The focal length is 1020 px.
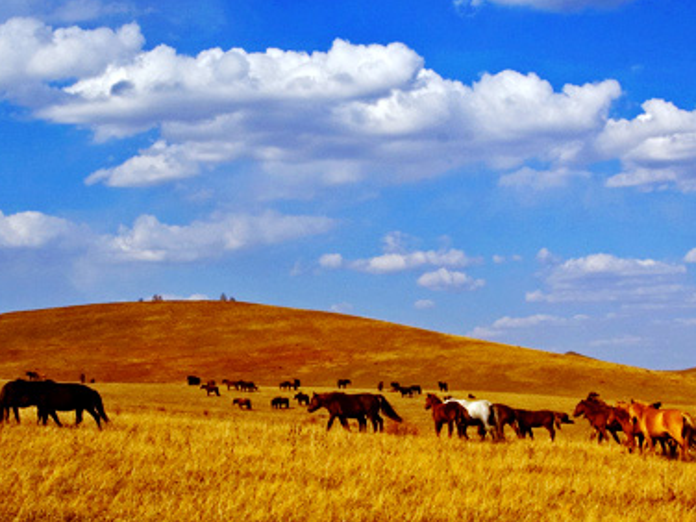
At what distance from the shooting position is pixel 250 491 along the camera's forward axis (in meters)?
12.6

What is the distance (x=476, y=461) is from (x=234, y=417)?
20076mm

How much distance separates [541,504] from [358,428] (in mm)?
15176

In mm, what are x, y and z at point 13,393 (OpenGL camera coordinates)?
(-7705, -3053, -23293)

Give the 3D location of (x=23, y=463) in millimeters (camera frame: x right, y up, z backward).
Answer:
(-4507, -2811, -14040)

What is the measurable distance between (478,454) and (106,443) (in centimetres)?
666

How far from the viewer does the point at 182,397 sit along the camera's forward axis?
49807mm

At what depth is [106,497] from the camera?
12.2m

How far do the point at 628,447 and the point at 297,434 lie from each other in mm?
7584

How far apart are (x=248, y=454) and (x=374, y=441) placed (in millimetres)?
4421

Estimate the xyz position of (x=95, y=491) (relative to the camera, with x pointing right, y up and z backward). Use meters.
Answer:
(-3.11, -2.83, -12.51)

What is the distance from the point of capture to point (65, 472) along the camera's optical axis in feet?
44.0

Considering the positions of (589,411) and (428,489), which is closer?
(428,489)

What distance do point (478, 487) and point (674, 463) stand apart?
6.52 m

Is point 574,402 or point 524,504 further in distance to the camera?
point 574,402

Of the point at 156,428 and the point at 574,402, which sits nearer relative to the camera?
the point at 156,428

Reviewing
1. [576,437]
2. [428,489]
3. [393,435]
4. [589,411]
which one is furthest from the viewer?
[576,437]

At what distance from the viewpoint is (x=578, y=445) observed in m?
23.3

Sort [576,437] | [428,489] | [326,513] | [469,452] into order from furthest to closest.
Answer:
[576,437] > [469,452] > [428,489] > [326,513]

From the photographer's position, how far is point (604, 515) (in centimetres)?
1264

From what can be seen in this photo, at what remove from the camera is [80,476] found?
1319 centimetres

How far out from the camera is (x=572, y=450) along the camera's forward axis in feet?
68.6

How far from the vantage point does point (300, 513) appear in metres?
11.7
